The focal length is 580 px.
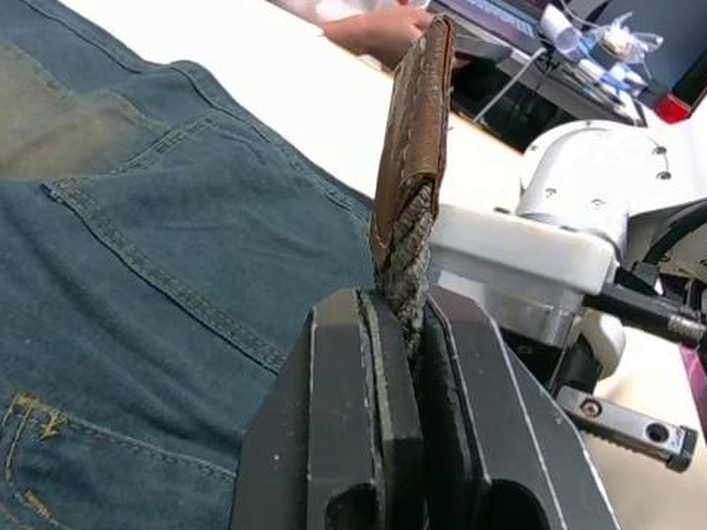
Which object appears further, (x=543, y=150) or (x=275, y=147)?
(x=275, y=147)

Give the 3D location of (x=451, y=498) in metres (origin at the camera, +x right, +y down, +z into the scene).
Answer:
(0.010, 0.024, 0.059)

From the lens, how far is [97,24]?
0.444 metres

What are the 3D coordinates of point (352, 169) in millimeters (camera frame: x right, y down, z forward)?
(-1, -71, 433)

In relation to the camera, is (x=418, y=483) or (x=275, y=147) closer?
(x=418, y=483)

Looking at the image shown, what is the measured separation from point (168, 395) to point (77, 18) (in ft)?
1.071

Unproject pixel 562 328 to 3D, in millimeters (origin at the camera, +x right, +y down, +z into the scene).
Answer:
(57, 17, 155)

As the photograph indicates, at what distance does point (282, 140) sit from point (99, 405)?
0.243 meters

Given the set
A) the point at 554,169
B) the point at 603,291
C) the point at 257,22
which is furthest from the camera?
the point at 257,22

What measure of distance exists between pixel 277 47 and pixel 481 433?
1.805 feet

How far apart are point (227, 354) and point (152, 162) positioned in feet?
0.437

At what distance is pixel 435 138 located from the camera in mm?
83

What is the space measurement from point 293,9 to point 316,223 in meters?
0.605

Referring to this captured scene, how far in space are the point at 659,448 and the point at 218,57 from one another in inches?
17.28

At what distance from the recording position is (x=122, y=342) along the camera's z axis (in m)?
0.232

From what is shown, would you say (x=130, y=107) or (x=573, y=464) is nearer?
(x=573, y=464)

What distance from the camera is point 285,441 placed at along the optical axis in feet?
0.201

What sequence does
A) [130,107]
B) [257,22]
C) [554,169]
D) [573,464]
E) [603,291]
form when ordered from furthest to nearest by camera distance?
[257,22], [130,107], [554,169], [603,291], [573,464]

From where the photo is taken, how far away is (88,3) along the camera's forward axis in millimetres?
464

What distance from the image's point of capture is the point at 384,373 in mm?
68

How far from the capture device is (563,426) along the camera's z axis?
2.48 inches

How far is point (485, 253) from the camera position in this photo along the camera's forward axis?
15.4 cm

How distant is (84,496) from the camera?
0.181m
